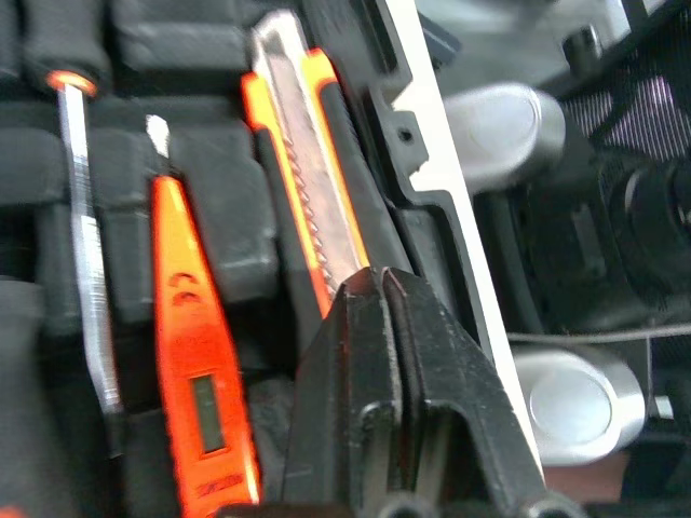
From the camera's point of view, how much farther is the utility knife at [309, 185] than the tester screwdriver at [193, 357]? Tell me briefly. Answer: Approximately 1.0 inches.
Quick one: depth of the point at [536, 199]? Tell me briefly. Answer: Somewhere near 14.7 inches.
which is deeper the point at [51, 92] or the point at [421, 287]
Tell me briefly. Answer: It's the point at [51, 92].
Please report the distance between the lens and the point at [69, 368]. Tell me briefly. Answer: I'd estimate 3.7 inches.
